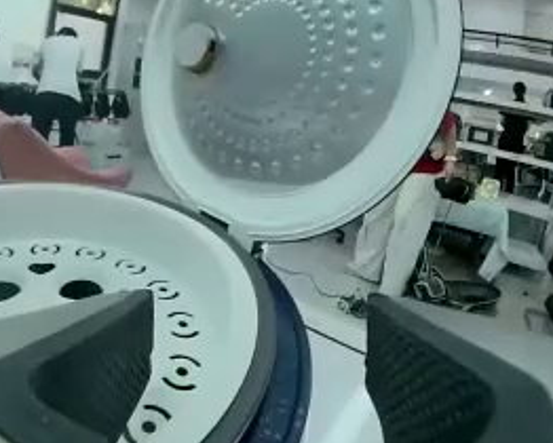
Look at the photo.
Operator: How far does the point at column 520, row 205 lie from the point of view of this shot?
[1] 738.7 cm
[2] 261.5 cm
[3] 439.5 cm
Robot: 2
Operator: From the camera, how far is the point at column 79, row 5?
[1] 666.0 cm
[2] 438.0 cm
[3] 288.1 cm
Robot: 3
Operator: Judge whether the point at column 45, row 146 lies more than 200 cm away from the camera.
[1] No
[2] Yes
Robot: 1
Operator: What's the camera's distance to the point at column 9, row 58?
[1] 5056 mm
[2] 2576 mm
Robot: 2
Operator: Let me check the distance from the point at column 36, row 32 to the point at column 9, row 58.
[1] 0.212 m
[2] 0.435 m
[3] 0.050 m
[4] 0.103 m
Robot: 2
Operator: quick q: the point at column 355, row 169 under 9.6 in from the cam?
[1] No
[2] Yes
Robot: 2
